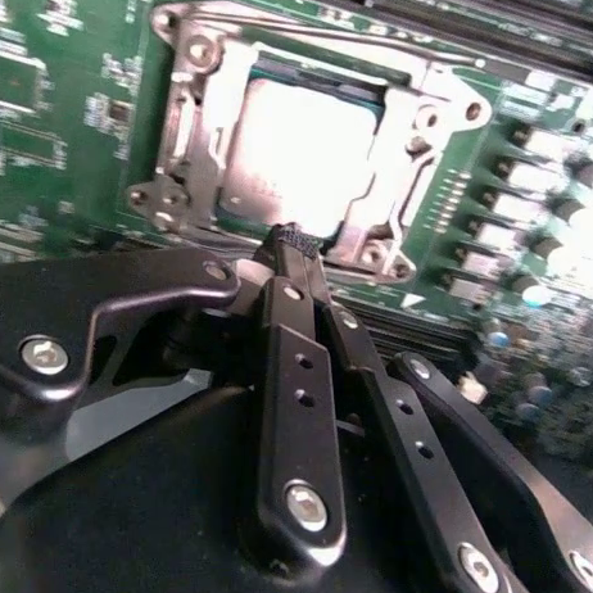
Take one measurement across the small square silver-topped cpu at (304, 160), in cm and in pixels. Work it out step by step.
True span ≈ 4.2 cm
Edge pixels: (234, 143), (368, 176)
Apparent span = √((368 - 234)² + (176 - 143)²) = 138 px
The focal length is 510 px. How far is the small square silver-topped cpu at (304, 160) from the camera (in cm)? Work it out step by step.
Depth = focal length × true span / apparent span = 510 × 4.2 / 138 = 15.5 cm
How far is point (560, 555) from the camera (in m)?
0.079
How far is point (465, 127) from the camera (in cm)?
15.4
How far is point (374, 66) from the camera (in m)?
0.147
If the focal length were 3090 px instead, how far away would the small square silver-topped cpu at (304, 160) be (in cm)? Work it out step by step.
Depth = focal length × true span / apparent span = 3090 × 4.2 / 138 = 94.0 cm
